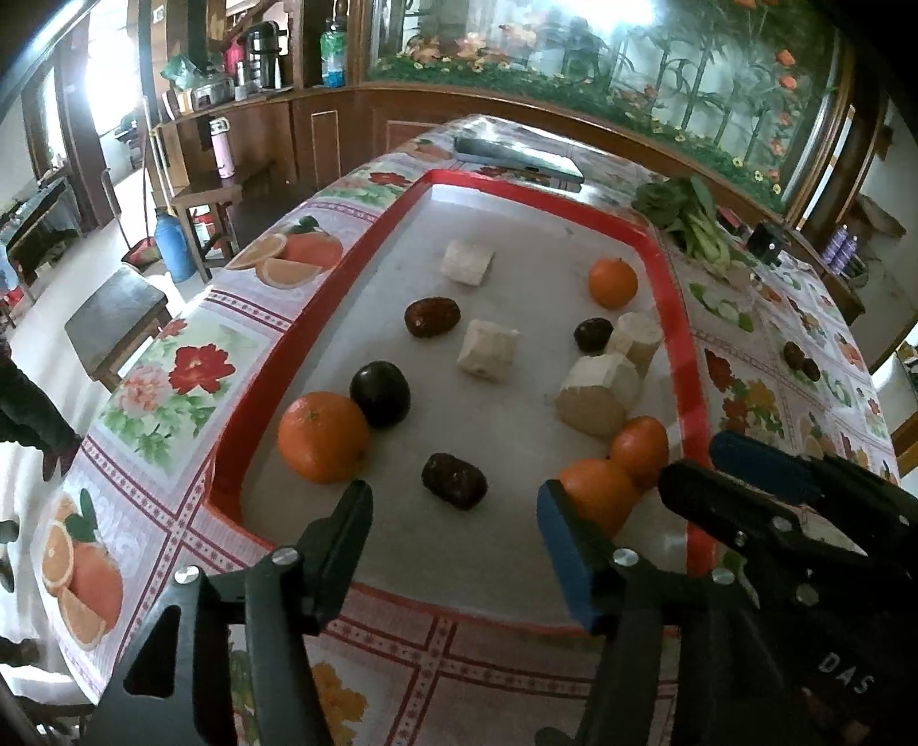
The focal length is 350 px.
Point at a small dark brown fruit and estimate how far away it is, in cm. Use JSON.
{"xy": [428, 317], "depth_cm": 17.3}
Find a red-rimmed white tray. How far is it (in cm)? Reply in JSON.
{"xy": [479, 563], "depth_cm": 12.6}
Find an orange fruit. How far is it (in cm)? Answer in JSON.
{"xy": [323, 434], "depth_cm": 11.8}
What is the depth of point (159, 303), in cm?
54.3
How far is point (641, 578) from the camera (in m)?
0.063
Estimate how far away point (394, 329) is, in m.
0.185
